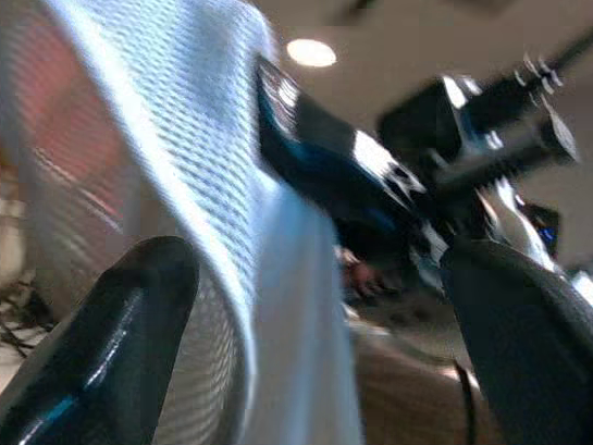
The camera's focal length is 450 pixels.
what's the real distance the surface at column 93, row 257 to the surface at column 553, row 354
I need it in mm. 99
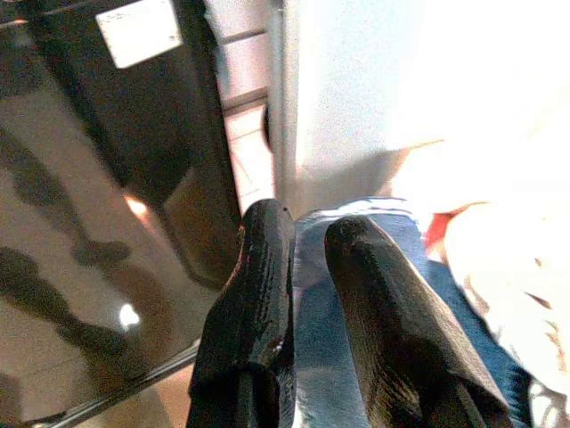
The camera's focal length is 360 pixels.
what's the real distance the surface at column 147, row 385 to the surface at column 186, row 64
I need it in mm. 764
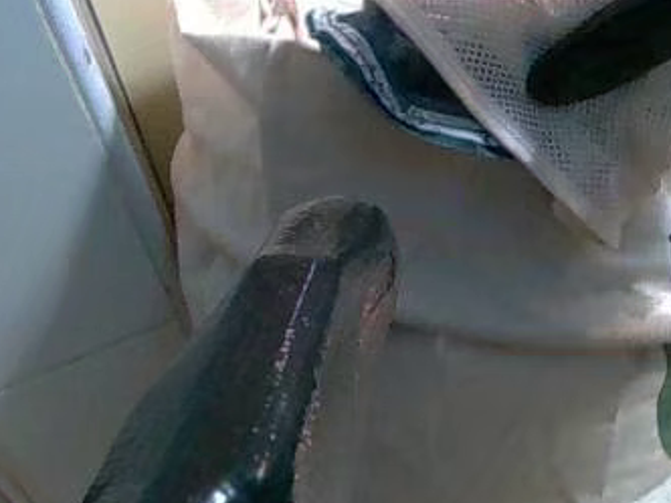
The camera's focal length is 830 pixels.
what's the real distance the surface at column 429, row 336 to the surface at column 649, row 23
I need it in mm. 169
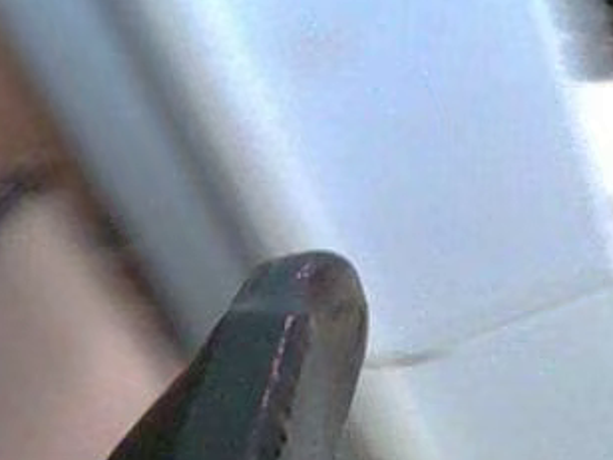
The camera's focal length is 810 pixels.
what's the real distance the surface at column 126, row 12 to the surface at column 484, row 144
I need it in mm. 146
